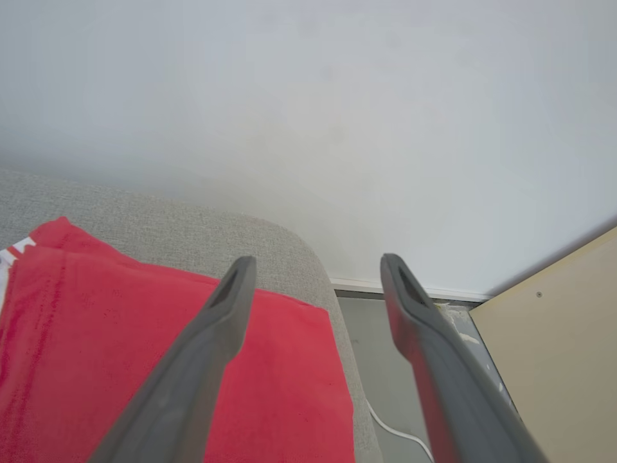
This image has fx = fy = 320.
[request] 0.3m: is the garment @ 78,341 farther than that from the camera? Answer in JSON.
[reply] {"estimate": false}
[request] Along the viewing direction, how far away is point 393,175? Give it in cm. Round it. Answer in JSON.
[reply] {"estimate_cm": 48}
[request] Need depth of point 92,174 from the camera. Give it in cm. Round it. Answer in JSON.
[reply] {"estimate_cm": 37}
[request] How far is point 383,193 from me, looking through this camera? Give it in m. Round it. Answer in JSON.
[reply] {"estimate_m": 0.51}
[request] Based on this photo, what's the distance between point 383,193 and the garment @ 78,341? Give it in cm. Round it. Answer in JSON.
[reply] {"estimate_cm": 43}
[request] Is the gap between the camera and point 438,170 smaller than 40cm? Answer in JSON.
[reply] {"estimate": false}
